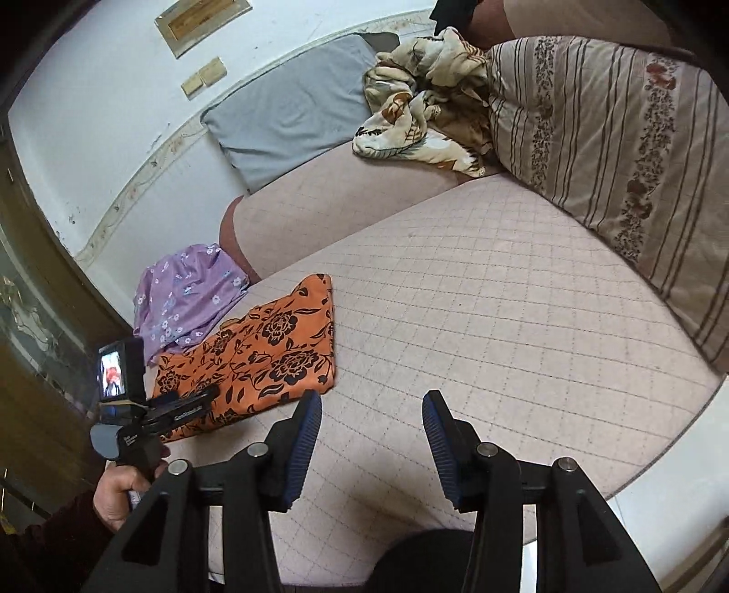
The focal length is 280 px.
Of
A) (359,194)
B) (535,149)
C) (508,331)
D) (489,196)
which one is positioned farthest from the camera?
(359,194)

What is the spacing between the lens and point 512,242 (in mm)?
419

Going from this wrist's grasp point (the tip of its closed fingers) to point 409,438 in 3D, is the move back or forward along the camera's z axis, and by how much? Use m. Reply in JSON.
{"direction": "forward", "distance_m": 0.149}

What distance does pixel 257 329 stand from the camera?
1.681ft

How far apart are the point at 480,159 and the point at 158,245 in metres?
1.266

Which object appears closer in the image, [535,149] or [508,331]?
[508,331]

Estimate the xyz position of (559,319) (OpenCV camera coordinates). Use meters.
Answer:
(0.234, -0.002, 0.287)

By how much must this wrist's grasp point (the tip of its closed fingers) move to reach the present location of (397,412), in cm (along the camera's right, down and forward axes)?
(3.1, 6.8, 17.7)

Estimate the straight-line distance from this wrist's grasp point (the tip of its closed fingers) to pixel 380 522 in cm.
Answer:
18.8

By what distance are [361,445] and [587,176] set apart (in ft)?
1.736

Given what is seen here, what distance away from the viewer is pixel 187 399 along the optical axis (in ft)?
0.816

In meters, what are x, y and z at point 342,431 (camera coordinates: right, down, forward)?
(-0.032, 0.133, 0.318)

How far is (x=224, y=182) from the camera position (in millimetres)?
847

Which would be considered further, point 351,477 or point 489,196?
point 489,196

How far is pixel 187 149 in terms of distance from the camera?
0.727m

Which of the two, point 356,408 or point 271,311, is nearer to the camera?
point 356,408

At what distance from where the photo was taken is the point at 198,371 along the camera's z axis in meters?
0.515

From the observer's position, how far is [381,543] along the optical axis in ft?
0.680

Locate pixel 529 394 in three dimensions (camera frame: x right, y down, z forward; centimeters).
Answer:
(16.6, 7.6, 24.9)

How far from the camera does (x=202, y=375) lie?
0.498m

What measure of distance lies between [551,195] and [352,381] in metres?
0.515

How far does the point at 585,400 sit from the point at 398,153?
2.174 ft

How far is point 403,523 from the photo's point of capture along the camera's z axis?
215mm

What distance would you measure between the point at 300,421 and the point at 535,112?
25.53 inches

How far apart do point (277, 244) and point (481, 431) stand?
0.689 m

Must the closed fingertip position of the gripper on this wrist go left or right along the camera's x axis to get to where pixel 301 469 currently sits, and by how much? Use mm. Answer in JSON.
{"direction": "left", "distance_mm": 24}

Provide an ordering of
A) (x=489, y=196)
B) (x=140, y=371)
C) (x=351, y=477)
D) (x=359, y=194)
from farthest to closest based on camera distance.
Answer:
(x=359, y=194) > (x=489, y=196) > (x=351, y=477) > (x=140, y=371)
